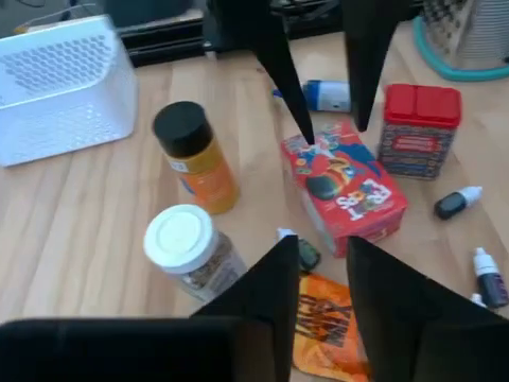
hmm, the red cereal box at (355, 202)... left of my hand or right? right
Please say whether the orange taco packet at (329, 356) lies to the right of the robot's hand. Reply YES or NO. YES
What is the vertical displacement of the orange taco packet at (329, 356) from the gripper axis in the tool frame? Measure in centimeters. Just the number. Positive means down. 14.5
What's the approach distance from the fingertips to the orange taco packet at (329, 356)? Measure in centimeters. Just the number. 10.2
